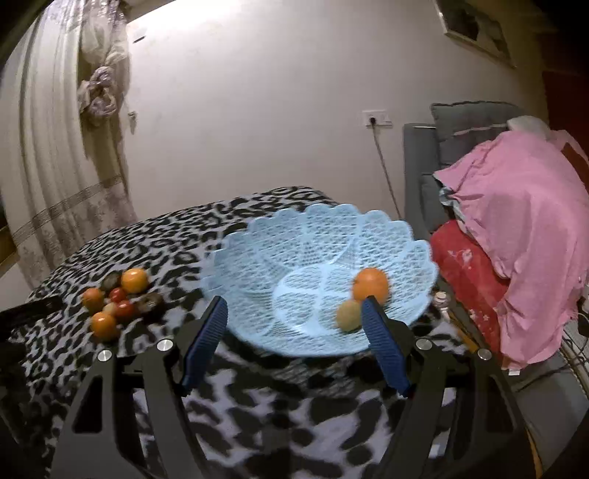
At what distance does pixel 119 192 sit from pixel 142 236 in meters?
0.975

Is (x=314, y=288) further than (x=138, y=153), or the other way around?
(x=138, y=153)

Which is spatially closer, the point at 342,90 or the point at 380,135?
the point at 342,90

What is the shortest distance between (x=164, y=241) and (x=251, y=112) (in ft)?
3.021

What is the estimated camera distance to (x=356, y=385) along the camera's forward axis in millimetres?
141

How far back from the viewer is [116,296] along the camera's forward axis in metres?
0.242

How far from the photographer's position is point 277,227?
29.4cm

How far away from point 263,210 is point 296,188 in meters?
0.136

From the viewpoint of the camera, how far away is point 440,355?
6.3cm

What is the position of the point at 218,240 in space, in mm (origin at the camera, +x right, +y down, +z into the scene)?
(-124, -1, 370)

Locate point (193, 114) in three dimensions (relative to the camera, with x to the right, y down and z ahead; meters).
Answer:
(-0.527, -0.681, 0.996)

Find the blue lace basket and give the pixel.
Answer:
[313, 235]

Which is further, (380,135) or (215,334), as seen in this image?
(380,135)

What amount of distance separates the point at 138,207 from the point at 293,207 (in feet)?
4.015

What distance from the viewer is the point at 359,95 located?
1.024 m

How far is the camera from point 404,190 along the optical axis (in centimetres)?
128.1

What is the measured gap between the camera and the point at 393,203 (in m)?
1.311

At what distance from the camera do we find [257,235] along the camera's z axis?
281 millimetres
